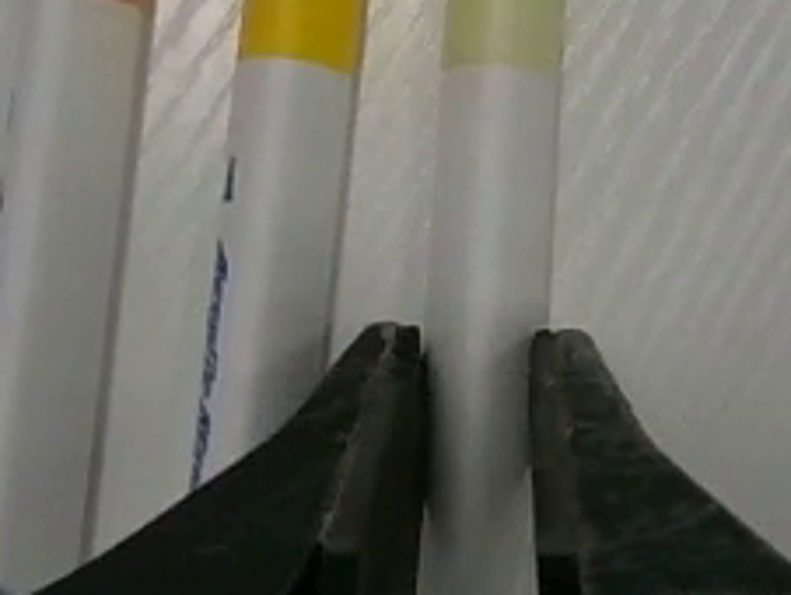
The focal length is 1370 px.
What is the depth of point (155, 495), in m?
0.15
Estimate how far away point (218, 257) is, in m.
0.14
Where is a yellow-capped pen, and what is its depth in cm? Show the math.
Position in the image: (267, 323)
Edge pixels: (228, 129), (346, 143)
Size in the image = sqrt((346 - 228)**2 + (143 - 129)**2) = 119 px
True size ~ 1.3 cm
Depth = focal length * true size / size in the image = 1370 * 1.3 / 119 = 15.0 cm
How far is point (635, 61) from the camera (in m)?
0.15
